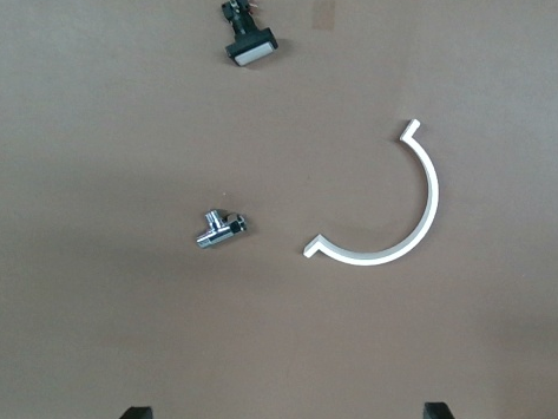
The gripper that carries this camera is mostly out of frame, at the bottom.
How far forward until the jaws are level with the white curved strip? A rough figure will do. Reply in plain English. 37 cm ahead.
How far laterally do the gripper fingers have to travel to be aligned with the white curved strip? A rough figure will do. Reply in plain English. My estimate is 1 cm to the right.
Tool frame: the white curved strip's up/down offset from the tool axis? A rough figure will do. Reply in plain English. Estimate: 3 cm up.
